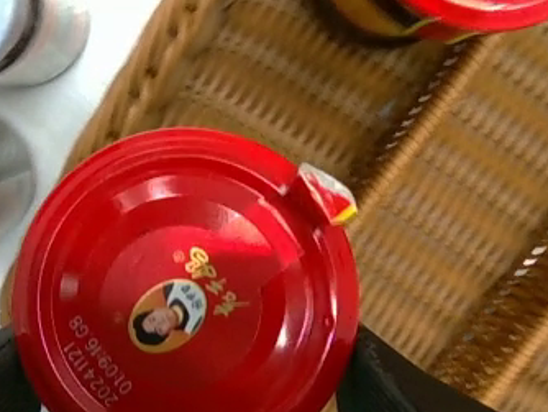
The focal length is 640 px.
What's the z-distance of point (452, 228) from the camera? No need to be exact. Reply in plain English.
The z-distance from the camera to point (452, 228) is 30 centimetres.
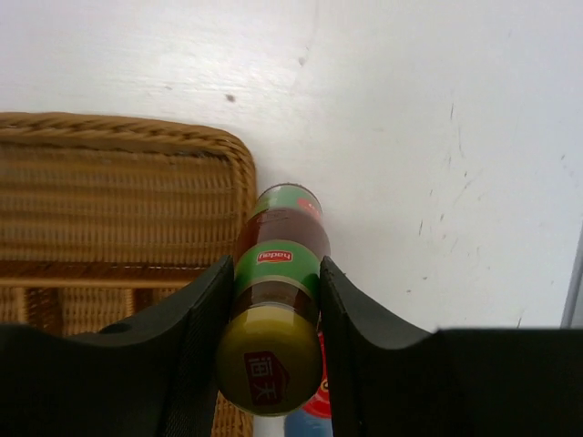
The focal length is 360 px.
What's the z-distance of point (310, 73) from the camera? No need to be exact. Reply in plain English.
The z-distance from the camera to point (310, 73) is 33 centimetres.
